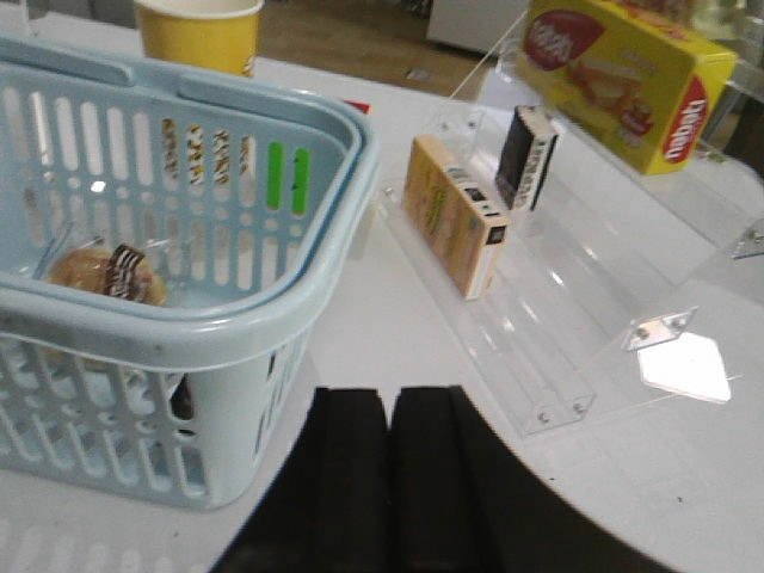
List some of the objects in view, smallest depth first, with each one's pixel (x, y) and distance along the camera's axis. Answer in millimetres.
1. light blue plastic basket: [265, 190]; 413 mm
2. packaged bread: [125, 272]; 414 mm
3. yellow snack box: [642, 82]; 425 mm
4. yellow paper cup: [220, 35]; 518 mm
5. orange small box: [455, 217]; 518 mm

